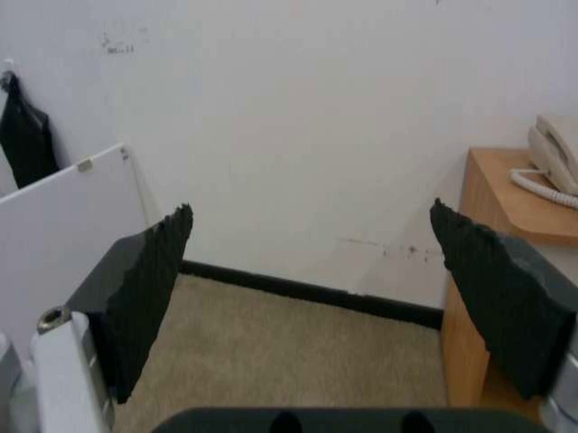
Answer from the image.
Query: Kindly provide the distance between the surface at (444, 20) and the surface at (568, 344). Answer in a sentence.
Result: My estimate is 742 mm.
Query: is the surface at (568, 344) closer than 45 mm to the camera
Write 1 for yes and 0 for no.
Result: 0
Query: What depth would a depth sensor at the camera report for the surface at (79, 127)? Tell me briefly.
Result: 1143 mm.
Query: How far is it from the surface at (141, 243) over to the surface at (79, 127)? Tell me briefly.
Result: About 1325 mm, straight-line.
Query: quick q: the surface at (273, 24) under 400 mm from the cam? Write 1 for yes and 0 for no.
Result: 0
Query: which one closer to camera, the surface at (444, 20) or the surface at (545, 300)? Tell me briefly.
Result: Should be the surface at (545, 300).
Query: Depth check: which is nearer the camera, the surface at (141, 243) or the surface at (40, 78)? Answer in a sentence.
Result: The surface at (141, 243) is closer.
